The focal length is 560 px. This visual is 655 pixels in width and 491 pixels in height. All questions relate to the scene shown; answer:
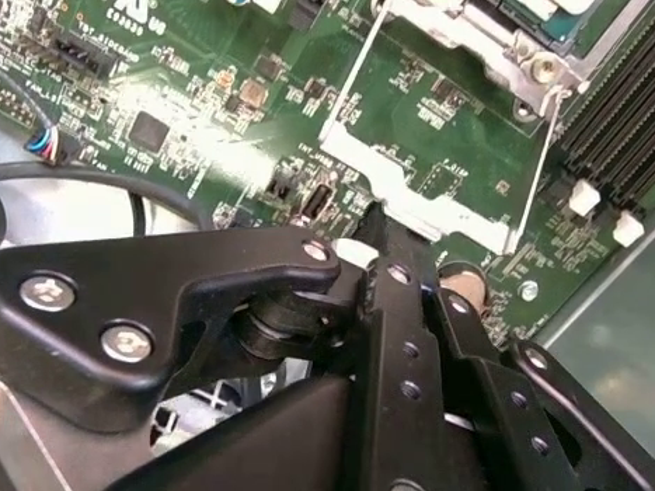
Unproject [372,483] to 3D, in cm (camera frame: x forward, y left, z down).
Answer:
(6.1, -0.5, 2.7)

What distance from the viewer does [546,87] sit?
0.566ft

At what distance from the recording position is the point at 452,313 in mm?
124

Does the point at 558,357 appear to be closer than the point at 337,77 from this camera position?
No

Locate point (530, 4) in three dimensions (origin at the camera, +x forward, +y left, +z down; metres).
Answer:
(0.162, -0.060, -0.070)

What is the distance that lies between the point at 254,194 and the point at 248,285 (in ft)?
0.335

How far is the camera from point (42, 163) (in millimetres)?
183

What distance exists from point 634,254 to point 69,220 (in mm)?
211

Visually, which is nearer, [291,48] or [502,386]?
[502,386]

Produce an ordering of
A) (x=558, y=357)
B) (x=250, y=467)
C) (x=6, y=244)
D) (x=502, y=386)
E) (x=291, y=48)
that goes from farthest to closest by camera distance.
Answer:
(x=6, y=244)
(x=558, y=357)
(x=291, y=48)
(x=502, y=386)
(x=250, y=467)

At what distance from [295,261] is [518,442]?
52 mm

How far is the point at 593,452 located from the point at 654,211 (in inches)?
5.08

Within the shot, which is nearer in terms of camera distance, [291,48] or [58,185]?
[291,48]

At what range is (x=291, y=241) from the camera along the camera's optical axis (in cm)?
11.6

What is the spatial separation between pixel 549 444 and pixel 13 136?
7.91 inches

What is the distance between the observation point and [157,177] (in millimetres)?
196

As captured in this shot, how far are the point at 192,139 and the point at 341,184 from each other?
0.052 m

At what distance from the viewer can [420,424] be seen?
0.245 feet

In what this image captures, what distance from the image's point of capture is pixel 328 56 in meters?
0.177

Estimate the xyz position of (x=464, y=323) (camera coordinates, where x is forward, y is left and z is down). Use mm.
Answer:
(122, -31, 17)

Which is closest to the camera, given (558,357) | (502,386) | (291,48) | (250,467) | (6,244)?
(250,467)

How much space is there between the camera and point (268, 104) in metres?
0.184

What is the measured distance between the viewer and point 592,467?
0.097 meters
